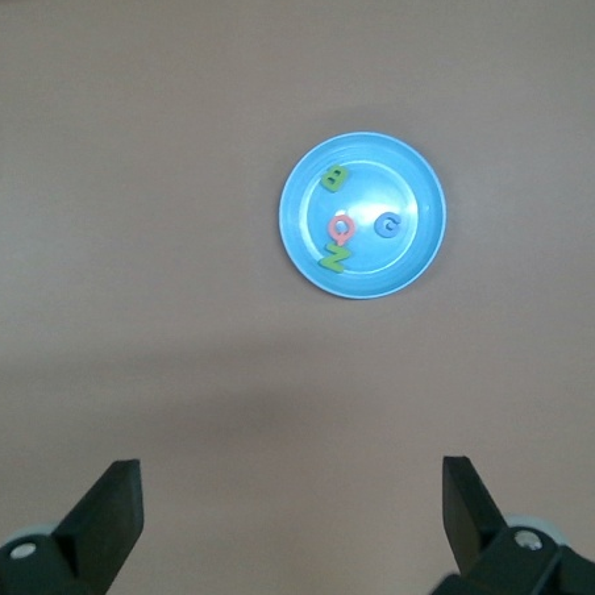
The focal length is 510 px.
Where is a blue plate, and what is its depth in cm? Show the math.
Pixel: (362, 209)
Edges: (279, 215), (445, 215)
Apparent size = 445 - 279 = 166 px
True size ≈ 19.9 cm
Depth = focal length · true size / apparent size = 510 · 19.9 / 166 = 61.1 cm
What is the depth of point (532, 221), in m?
0.63
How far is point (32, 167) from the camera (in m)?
0.64
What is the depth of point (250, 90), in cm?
62.7
